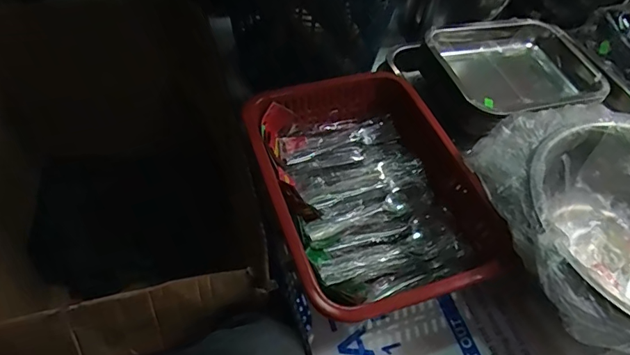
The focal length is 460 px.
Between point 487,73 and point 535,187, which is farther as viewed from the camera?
point 487,73

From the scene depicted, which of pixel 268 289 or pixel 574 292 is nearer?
pixel 574 292

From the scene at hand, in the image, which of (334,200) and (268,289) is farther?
(334,200)

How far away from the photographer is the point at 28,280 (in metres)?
0.947

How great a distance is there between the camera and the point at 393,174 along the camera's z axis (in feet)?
2.120

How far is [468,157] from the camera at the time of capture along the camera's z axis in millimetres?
569

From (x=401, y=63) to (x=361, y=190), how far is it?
238 mm

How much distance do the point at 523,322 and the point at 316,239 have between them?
26.3 centimetres

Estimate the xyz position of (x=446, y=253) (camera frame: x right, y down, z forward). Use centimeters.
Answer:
(16.3, 9.4, 57.4)

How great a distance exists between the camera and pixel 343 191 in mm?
634

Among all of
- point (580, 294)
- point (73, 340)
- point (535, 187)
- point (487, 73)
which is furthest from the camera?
point (487, 73)

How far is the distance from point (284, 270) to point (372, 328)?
13.1cm

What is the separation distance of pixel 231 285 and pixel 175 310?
0.248 ft

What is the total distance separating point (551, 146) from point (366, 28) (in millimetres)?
283

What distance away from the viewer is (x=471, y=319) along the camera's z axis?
55.9cm

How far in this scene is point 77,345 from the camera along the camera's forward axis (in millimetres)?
555

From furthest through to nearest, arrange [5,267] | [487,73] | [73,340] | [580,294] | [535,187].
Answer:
1. [5,267]
2. [487,73]
3. [73,340]
4. [535,187]
5. [580,294]

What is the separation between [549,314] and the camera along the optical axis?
522 millimetres

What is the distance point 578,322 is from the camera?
0.437 meters

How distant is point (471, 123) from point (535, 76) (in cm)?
38.7

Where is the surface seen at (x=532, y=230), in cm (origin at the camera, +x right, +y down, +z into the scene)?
(22.1, 5.3, 46.8)

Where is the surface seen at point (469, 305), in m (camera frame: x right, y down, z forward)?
(0.190, 0.158, 0.569)

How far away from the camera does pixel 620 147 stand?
0.577 metres
